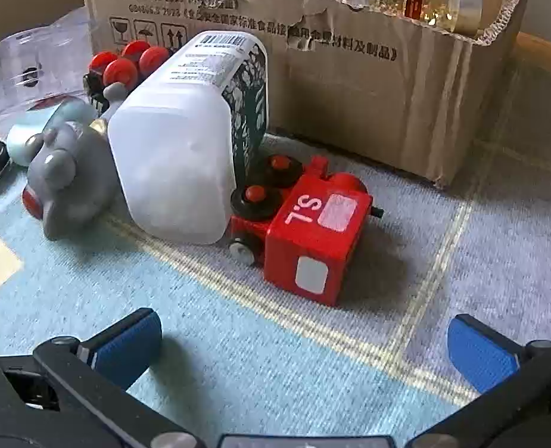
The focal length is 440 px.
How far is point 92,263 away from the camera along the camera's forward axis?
0.179m

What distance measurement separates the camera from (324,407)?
0.438 ft

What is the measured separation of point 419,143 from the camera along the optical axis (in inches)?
7.53

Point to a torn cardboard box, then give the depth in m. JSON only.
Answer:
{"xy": [381, 84], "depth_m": 0.185}

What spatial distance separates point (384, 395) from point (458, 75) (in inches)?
4.94

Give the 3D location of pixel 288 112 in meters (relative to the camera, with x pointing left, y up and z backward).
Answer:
(-0.006, 0.057, -0.224)

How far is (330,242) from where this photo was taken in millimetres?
148

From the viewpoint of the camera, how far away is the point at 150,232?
7.33 inches

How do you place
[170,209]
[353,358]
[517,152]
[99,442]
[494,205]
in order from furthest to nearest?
[517,152] → [494,205] → [170,209] → [353,358] → [99,442]

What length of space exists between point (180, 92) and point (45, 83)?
0.190 metres

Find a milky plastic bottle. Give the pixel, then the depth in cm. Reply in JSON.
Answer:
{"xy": [184, 155], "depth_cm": 15.5}

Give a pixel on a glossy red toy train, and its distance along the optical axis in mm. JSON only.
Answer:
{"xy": [307, 229], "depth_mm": 151}

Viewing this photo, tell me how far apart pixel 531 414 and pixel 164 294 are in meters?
0.136

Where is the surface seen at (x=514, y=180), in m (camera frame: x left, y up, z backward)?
(-0.126, 0.023, -0.211)

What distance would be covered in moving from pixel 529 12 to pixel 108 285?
0.931 m

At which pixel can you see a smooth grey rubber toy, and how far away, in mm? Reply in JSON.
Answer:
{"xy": [68, 180], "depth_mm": 170}

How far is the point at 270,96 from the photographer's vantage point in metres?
0.223

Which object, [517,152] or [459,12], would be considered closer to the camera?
[517,152]

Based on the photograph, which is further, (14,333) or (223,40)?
(223,40)

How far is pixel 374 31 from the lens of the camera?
17.1cm

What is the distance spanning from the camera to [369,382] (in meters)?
0.139
